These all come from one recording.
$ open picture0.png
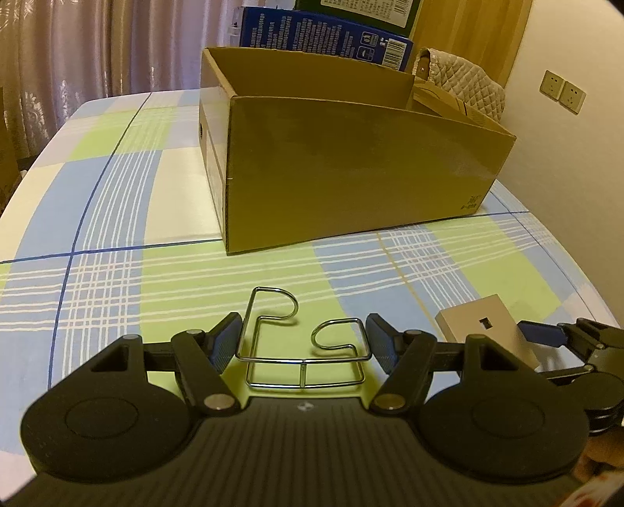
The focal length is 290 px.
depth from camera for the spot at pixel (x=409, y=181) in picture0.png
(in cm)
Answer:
24.8
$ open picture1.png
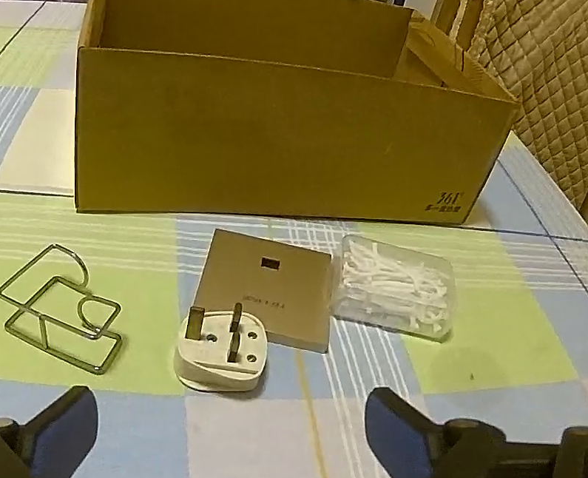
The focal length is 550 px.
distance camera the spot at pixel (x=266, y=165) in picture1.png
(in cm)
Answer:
39.5
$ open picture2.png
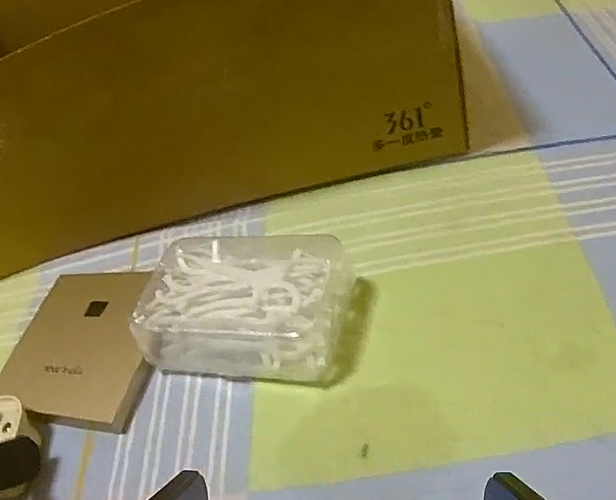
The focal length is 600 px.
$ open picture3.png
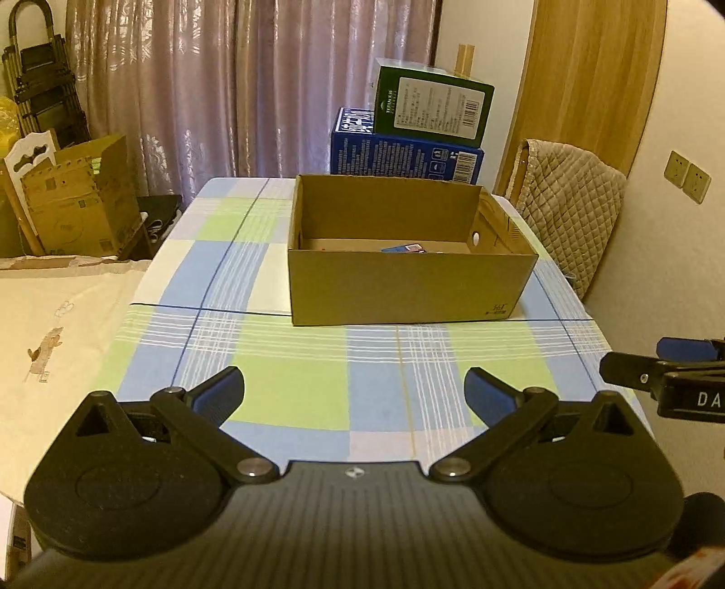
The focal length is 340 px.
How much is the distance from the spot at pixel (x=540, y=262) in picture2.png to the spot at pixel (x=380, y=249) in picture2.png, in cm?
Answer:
7.4
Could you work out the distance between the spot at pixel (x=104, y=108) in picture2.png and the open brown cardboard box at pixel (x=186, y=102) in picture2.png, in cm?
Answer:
4.1
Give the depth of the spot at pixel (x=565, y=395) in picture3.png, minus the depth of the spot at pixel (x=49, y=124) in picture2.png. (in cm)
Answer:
11.0
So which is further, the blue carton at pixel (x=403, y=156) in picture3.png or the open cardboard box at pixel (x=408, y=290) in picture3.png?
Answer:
blue carton
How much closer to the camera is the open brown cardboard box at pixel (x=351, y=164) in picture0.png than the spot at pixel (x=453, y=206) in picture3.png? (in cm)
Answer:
38.4
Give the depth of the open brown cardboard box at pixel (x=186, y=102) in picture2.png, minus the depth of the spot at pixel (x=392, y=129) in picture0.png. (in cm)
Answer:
8.9
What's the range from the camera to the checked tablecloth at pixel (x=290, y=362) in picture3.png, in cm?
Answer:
41.6
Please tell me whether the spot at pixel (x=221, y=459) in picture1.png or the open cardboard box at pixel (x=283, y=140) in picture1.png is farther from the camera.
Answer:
open cardboard box at pixel (x=283, y=140) in picture1.png
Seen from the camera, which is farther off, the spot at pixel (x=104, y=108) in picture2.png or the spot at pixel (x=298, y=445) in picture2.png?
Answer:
spot at pixel (x=104, y=108) in picture2.png
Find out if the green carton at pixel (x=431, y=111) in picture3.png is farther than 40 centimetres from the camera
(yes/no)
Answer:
Yes.
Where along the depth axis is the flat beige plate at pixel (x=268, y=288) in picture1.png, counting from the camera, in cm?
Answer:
35.9
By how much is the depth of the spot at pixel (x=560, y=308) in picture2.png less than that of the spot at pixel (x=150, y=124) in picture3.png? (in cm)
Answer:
111.0
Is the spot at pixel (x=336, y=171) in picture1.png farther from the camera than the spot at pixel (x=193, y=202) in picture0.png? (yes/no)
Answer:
Yes.
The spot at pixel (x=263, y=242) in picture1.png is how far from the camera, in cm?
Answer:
39.4
